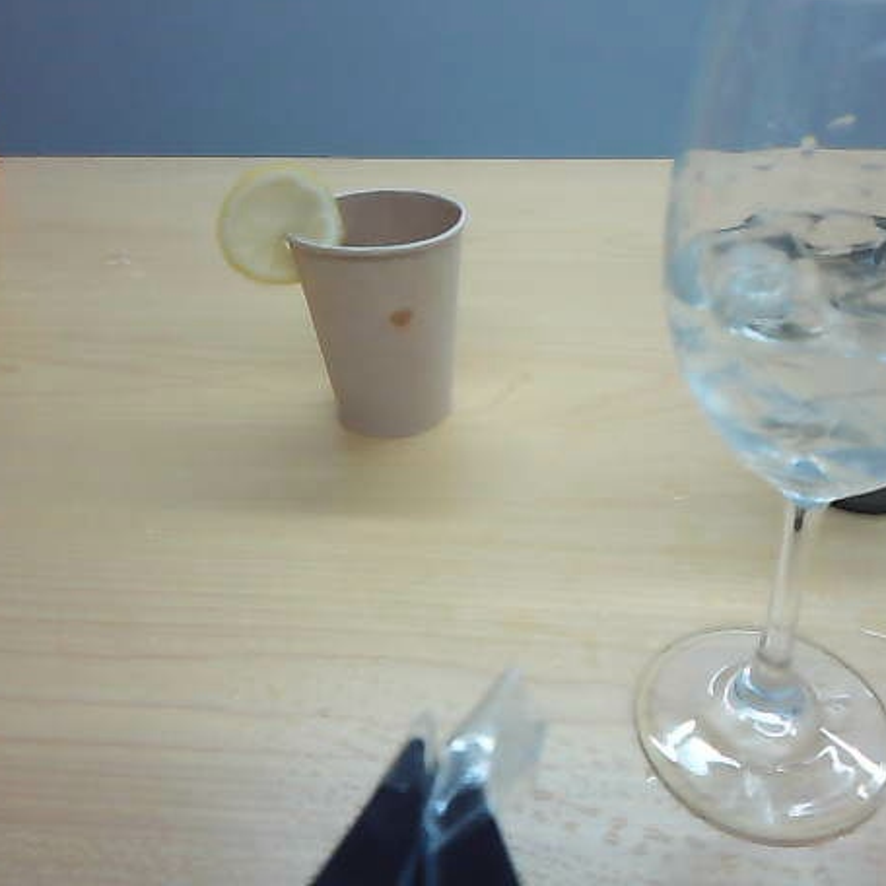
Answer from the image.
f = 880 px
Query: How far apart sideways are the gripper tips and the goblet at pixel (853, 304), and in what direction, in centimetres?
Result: 7.0 right
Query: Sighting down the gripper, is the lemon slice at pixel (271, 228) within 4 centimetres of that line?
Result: No.
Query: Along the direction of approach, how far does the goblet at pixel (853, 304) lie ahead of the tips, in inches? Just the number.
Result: 3.5
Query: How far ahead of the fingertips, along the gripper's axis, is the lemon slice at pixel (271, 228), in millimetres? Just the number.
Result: 279
